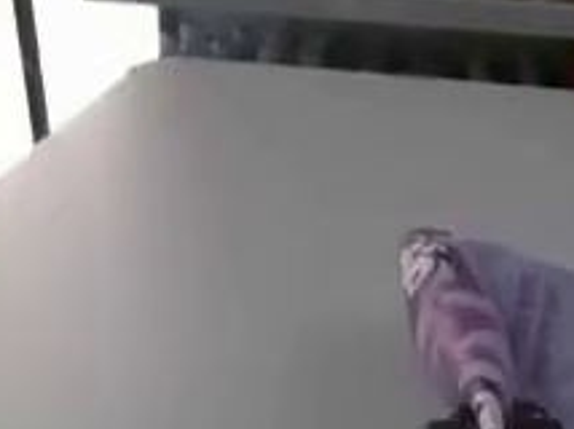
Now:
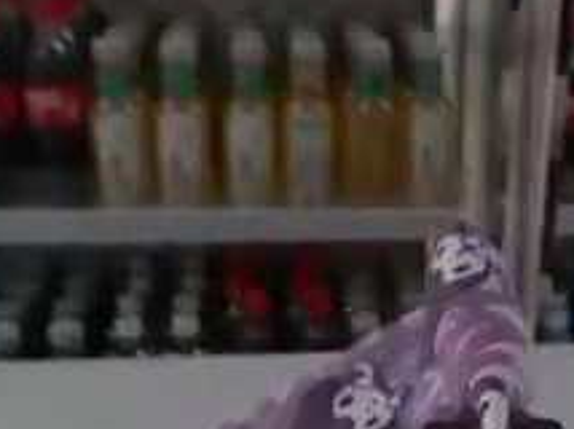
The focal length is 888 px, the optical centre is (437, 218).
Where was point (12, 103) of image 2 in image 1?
out of view
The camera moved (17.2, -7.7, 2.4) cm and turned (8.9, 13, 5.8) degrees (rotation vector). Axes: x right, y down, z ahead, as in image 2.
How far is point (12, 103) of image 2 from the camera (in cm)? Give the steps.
In image 1: out of view, so can't triangulate
Depth by eye: about 97.6 cm
